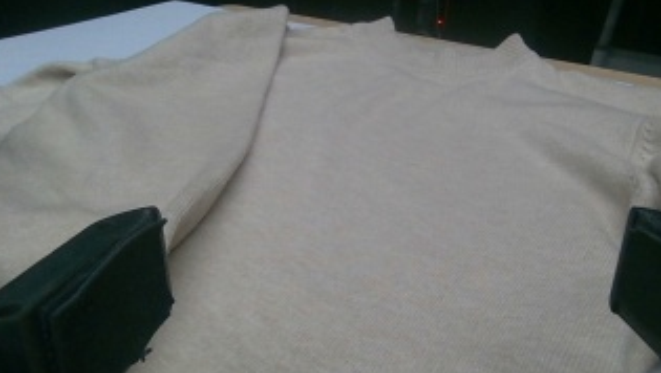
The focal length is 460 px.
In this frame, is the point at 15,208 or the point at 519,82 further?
the point at 519,82

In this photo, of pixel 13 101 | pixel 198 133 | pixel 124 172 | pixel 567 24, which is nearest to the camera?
pixel 124 172

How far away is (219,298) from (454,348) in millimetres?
90

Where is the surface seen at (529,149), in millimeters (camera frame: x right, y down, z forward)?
(121, -22, 272)

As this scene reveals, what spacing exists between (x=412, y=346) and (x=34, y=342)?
0.126 m

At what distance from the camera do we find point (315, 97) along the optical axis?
34.9 centimetres

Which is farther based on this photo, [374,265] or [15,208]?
[15,208]

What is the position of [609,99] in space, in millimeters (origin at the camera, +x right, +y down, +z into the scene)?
(201, -63, 321)

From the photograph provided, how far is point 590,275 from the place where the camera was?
175mm

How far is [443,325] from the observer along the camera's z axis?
0.162 meters

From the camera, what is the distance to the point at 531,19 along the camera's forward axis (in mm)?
1530

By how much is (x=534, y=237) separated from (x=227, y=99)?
0.783 ft

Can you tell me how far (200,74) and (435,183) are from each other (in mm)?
234

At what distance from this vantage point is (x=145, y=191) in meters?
0.243

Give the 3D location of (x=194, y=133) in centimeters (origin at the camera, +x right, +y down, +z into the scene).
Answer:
(-8.7, -3.4, 30.0)

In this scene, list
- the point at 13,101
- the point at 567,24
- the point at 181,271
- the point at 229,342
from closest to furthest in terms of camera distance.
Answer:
1. the point at 229,342
2. the point at 181,271
3. the point at 13,101
4. the point at 567,24

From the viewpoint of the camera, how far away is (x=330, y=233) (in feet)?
0.691

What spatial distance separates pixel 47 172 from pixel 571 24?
1.674 metres

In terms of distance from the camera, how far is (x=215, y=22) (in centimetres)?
41.7

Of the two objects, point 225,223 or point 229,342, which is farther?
point 225,223

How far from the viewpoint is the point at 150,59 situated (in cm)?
37.9

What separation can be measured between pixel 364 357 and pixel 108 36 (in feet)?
1.629

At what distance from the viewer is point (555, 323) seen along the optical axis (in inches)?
6.02
